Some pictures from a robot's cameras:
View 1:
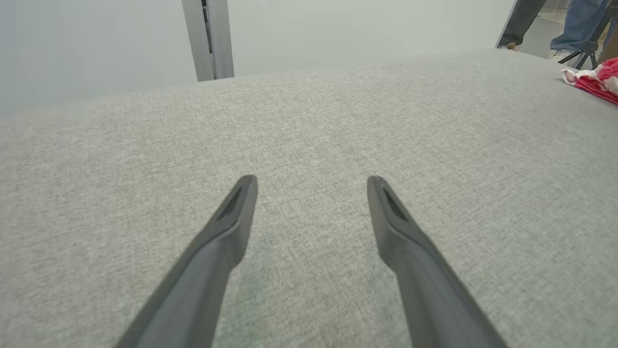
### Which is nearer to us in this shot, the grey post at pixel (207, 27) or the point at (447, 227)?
point at (447, 227)

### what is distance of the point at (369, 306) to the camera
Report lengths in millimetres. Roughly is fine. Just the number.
105

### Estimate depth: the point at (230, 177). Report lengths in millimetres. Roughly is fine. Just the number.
151

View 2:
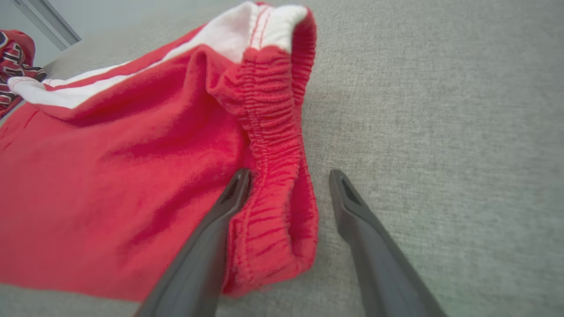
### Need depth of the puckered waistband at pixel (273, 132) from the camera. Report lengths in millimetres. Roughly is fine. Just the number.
89

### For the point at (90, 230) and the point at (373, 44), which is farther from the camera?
point at (373, 44)

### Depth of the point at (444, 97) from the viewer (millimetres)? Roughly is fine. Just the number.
107

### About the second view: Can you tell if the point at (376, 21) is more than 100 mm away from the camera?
Yes

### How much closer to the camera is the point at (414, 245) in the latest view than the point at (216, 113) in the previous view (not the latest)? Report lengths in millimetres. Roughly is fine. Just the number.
132

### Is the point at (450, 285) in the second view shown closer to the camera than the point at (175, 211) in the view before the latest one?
Yes

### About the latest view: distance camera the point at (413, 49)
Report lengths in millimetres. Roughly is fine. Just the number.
132

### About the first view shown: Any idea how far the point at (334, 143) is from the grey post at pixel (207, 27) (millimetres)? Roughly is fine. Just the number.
457

